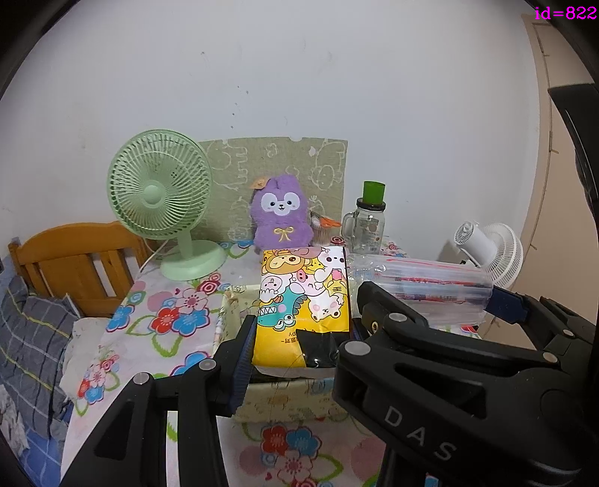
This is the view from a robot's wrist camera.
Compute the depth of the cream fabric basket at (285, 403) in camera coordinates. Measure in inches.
7.4 in
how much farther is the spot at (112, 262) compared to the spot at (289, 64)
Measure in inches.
5.5 in
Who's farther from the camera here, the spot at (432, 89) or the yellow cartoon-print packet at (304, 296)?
the spot at (432, 89)
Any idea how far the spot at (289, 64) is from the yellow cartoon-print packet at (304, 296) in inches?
23.4 in
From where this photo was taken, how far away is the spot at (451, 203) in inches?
27.3 in
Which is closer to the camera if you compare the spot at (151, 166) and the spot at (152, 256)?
the spot at (151, 166)
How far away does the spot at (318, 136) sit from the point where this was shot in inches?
21.1 in
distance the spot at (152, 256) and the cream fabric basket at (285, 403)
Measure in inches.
21.9 in
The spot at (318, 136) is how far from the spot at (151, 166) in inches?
16.1 in
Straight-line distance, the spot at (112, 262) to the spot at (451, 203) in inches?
46.6 in
